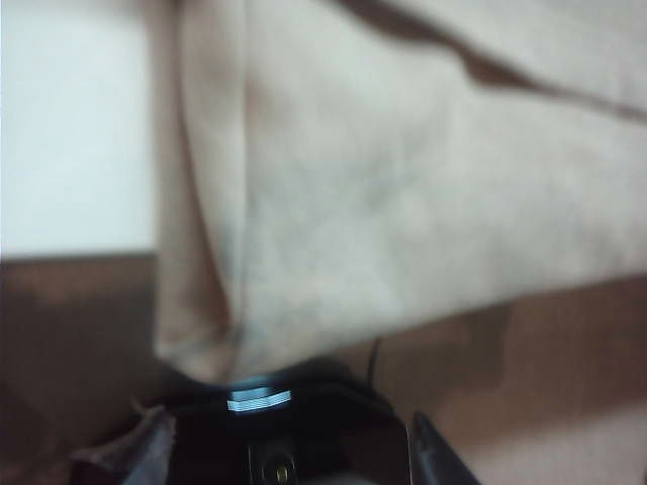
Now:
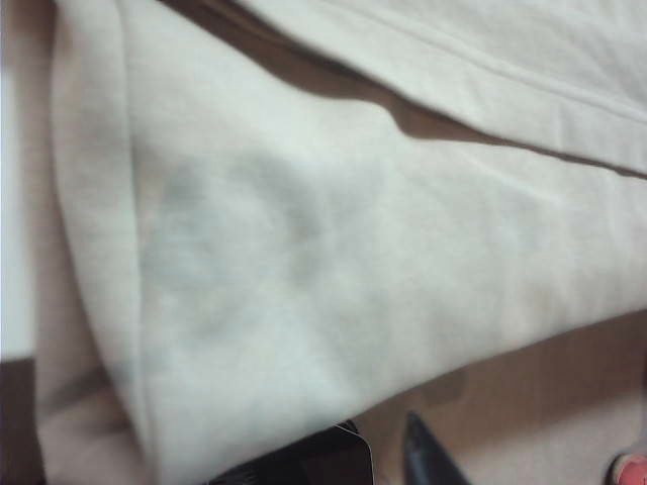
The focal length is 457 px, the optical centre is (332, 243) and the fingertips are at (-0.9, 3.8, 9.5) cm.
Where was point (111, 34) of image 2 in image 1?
out of view
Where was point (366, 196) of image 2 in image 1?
[431, 141]
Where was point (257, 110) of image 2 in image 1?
[346, 58]
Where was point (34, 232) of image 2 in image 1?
[162, 151]
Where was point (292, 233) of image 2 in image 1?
[368, 165]
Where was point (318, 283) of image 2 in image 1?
[387, 210]
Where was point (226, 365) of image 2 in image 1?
[308, 266]
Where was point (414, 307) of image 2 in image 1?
[472, 240]
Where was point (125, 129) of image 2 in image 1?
[241, 64]
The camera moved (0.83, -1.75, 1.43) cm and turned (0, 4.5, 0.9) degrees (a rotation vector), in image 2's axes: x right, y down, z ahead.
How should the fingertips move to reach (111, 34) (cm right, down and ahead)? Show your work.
Same point in image 1: out of view, so can't triangulate
Depth ≈ 7.7 cm
Right of the camera = (x − centre x) × depth / focal length = (111 − 332) × 7.7 / 457 = -3.7 cm
Down from the camera = (y − centre y) × depth / focal length = (34 − 243) × 7.7 / 457 = -3.5 cm
From the fingertips = (right, down, depth) − fingertips = (-3.7, -3.5, 7.7) − (-0.9, 3.8, 9.5) = (-2.8, -7.3, -1.8) cm
If I closed now, would that point be between the fingertips? no
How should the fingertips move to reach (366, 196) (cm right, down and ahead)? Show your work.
Same point in image 1: (431, 141)
Lens distortion: small
Corrected for the turn = (431, 141) rotated by (0, -4.5, -0.9) degrees = (392, 141)
Shift in y = 141 − 196 = -55 px
Pixels from centre = 141 − 243 = -102 px
Depth = (focal length × move down − pixels from centre × move ahead) / shift = (457 × (-1.75) − (-102) × 1.43) / (-55) = (-799.75 − (-145.86)) / (-55) = -653.89 / (-55) = 11.9 cm
Right of the camera = (x − centre x) × depth / focal length = (366 − 332) × 11.9 / 457 = 0.9 cm
Down from the camera = (y − centre y) × depth / focal length = (196 − 243) × 11.9 / 457 = -1.2 cm
From the fingertips = (right, down, depth) − fingertips = (0.9, -1.2, 11.9) − (-0.9, 3.8, 9.5) = (1.8, -5.0, 2.4) cm
If I closed now, would that point be between the fingertips? no
